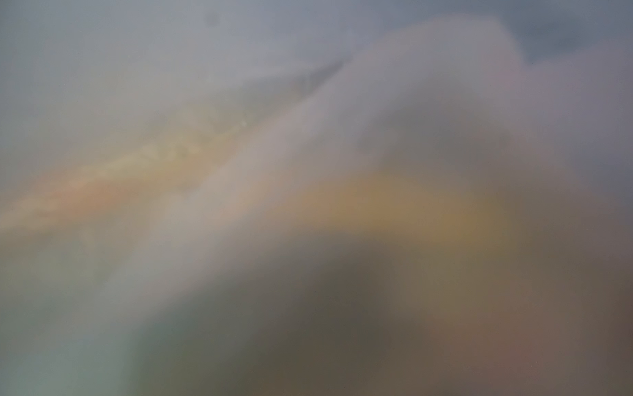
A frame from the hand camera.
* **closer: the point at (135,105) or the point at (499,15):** The point at (499,15)
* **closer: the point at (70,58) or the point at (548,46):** The point at (548,46)
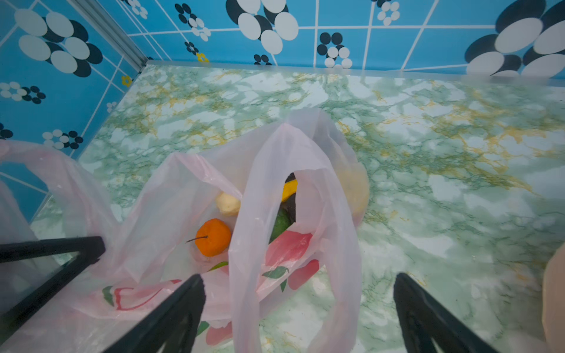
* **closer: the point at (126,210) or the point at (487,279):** The point at (487,279)
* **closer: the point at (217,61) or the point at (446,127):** The point at (446,127)
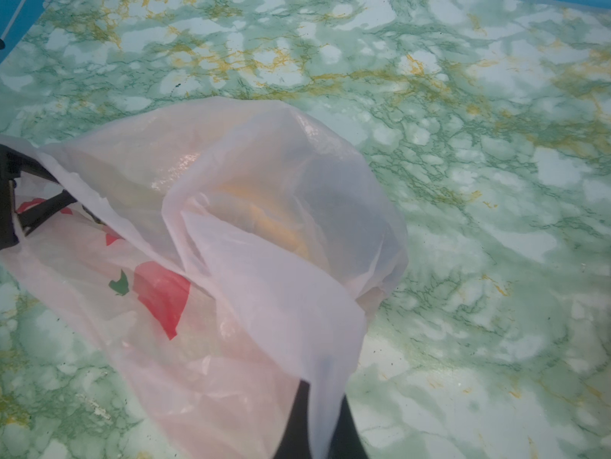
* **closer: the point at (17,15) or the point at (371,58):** The point at (371,58)
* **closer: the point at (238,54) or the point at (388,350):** The point at (388,350)
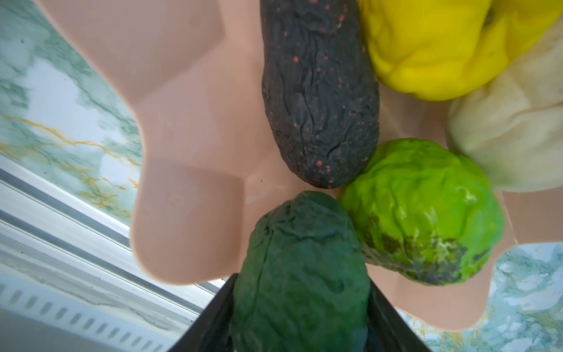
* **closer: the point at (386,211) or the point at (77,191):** The point at (386,211)
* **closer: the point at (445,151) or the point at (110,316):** The point at (445,151)
